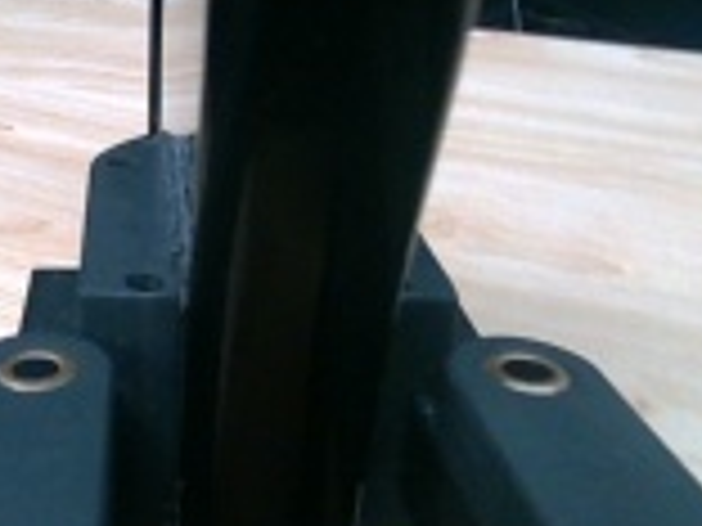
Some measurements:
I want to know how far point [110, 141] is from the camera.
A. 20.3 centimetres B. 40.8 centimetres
B
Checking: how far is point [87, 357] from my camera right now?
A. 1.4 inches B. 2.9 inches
B
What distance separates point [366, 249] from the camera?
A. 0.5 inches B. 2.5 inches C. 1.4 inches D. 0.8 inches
B
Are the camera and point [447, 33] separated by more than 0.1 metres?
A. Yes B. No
B
